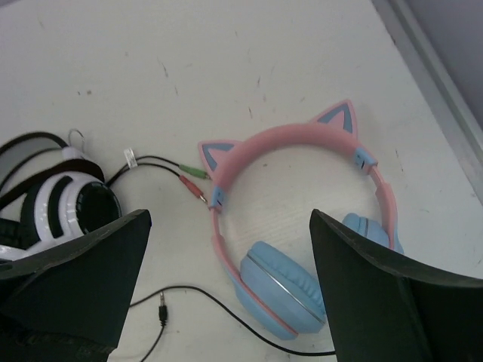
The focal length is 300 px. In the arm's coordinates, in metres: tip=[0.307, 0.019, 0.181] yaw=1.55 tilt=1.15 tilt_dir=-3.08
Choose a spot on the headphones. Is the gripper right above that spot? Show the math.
Headphones: pixel (283, 289)
Where the gripper would land: (260, 238)
Offset right in the picture ≈ 0.022 m
Offset up in the picture ≈ -0.042 m
Picture right, in the arm's axes = (cos(yaw), sin(yaw)) = (cos(1.55), sin(1.55)) = (0.021, 1.000)
Picture up, in the arm's axes = (-sin(yaw), cos(yaw)) = (-1.000, 0.021)
Move = offset right × picture right + offset up × picture up = 0.022 × (0.021, 1.000) + (-0.042) × (-1.000, 0.021) = (0.042, 0.021) m
Target = tip + move = (0.307, 0.019) + (0.042, 0.021) = (0.349, 0.040) m
Length of the move = √(0.042² + 0.021²) = 0.047 m
Lined up (within 0.02 m)? 0.047 ≥ 0.02, so no
